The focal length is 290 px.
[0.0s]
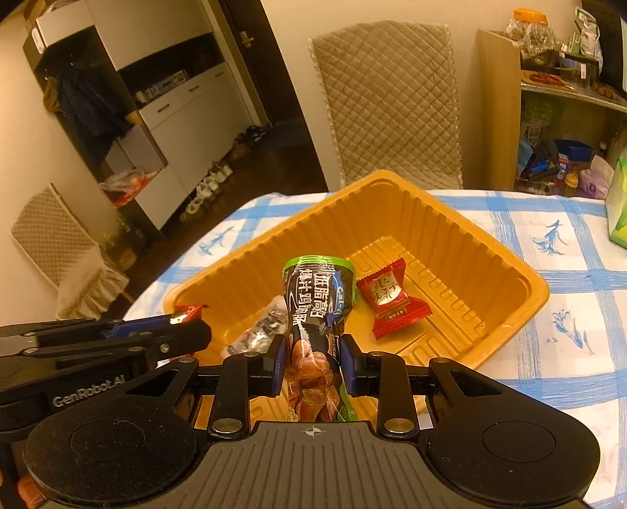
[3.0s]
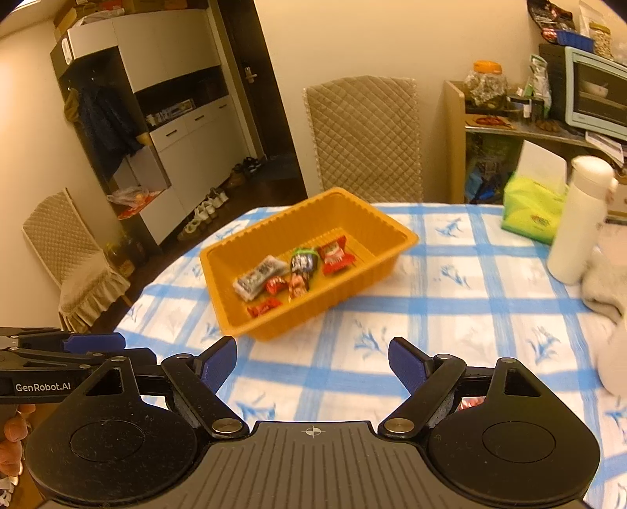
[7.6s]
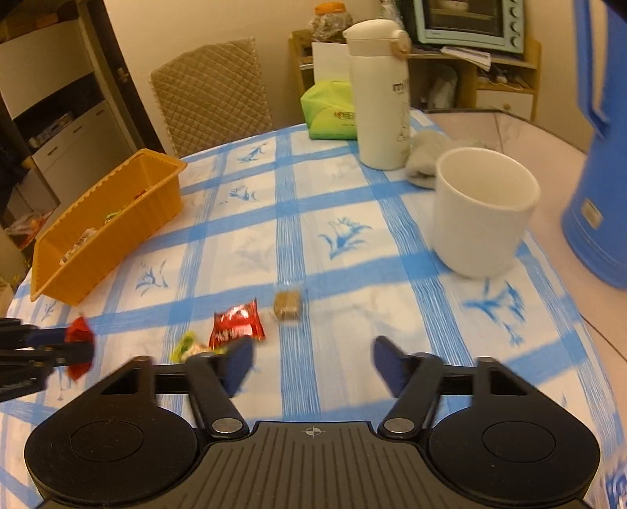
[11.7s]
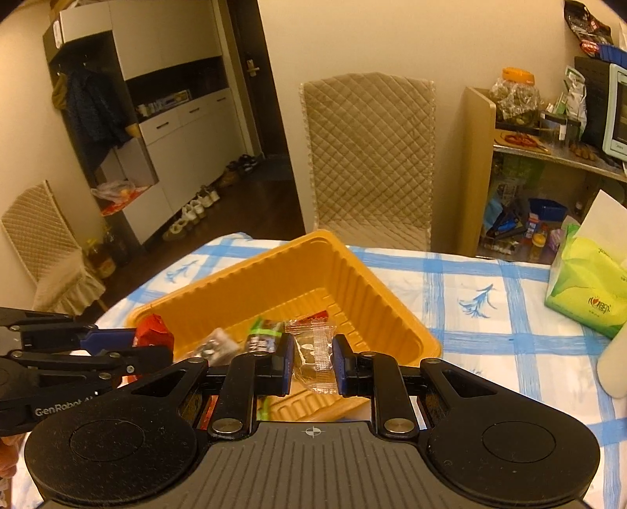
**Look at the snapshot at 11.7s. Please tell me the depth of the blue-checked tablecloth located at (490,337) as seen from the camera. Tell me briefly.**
It's roughly 27.6 cm from the lens.

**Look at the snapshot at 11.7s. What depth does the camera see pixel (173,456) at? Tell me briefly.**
It's about 4.4 cm away.

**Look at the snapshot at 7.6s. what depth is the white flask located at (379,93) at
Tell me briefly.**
That's 27.1 cm.

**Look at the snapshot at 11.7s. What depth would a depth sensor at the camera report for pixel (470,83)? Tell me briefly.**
The depth is 76.0 cm.

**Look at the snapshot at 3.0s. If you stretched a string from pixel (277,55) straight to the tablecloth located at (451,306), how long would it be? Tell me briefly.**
Straight line: 128.6 cm.

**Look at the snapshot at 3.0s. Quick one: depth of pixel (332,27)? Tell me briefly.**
90.5 cm or so.

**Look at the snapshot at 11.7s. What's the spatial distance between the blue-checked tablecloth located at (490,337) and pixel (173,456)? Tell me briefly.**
I'd say 32.4 cm.

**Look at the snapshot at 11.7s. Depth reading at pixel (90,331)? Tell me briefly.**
Around 15.9 cm.

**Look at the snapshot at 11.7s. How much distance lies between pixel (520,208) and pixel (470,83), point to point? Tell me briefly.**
Straight line: 47.4 cm.

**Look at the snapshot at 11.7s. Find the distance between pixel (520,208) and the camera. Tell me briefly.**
Close to 81.6 cm.

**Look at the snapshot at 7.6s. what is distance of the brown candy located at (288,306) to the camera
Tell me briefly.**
I'd estimate 22.7 cm.

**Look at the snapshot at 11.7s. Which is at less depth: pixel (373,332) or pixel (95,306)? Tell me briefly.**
The closer one is pixel (373,332).

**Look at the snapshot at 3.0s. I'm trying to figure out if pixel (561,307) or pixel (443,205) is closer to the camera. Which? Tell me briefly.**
I'd say pixel (561,307).

